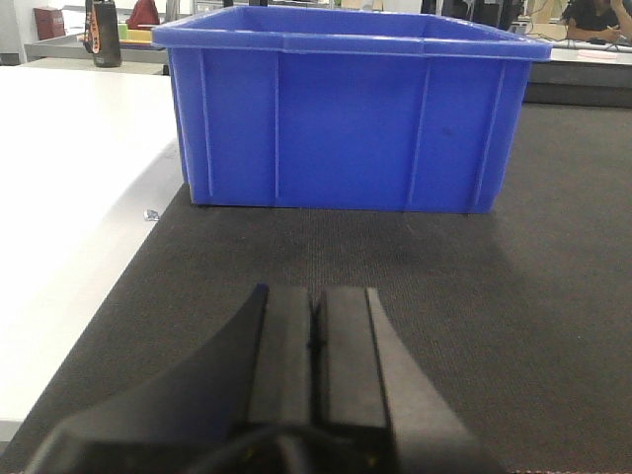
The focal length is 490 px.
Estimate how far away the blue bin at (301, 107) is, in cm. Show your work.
Real size ≈ 32.4 cm
Edges: (173, 103), (519, 114)
Apparent size = √((519 − 173)² + (114 − 103)²) = 346 px
Distance from the camera = focal length × real size ÷ apparent size = 490 × 32.4 ÷ 346 = 45.9 cm
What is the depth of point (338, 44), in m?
0.42
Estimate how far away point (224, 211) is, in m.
0.49
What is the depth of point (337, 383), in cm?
8.0
